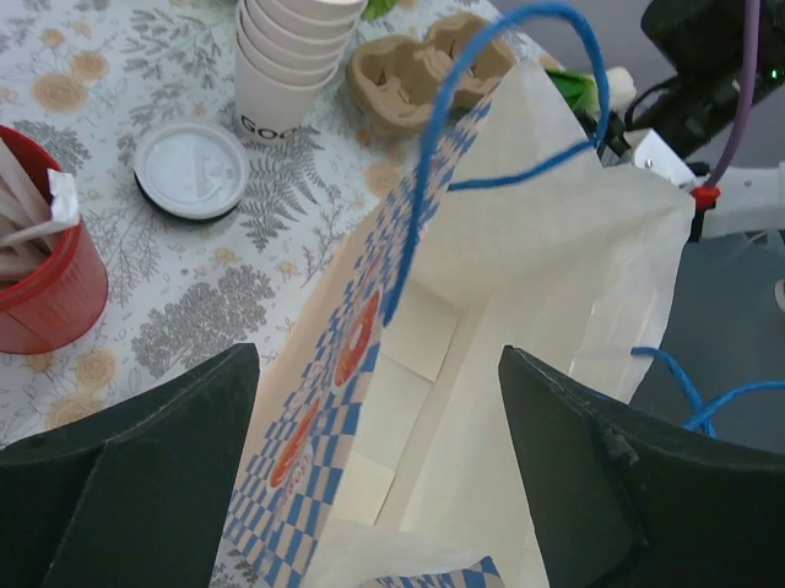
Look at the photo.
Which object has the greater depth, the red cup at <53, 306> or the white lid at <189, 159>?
the white lid
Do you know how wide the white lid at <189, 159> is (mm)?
roughly 92 mm
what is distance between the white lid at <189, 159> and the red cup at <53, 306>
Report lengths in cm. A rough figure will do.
roughly 19 cm
